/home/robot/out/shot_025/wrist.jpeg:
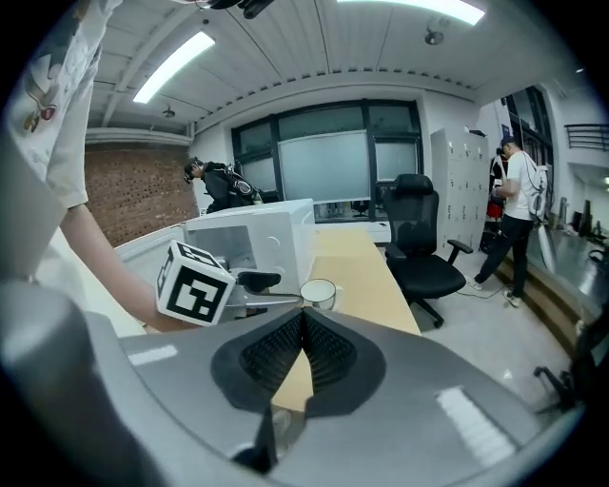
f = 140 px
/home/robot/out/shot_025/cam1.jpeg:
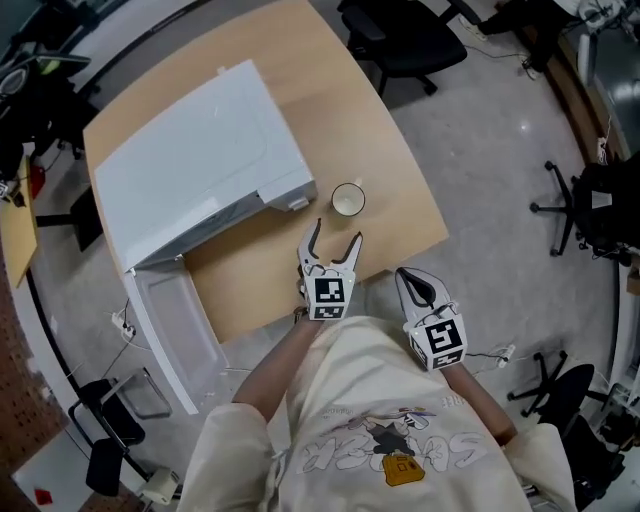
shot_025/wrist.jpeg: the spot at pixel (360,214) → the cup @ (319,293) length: 2.34 m.
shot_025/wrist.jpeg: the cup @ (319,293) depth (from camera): 0.29 m.
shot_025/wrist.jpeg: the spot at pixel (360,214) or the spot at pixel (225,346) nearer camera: The spot at pixel (225,346).
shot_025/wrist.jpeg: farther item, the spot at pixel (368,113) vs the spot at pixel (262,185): The spot at pixel (262,185).
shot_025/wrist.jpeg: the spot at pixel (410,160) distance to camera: 1.74 m.
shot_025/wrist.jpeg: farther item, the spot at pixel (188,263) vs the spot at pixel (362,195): The spot at pixel (362,195).
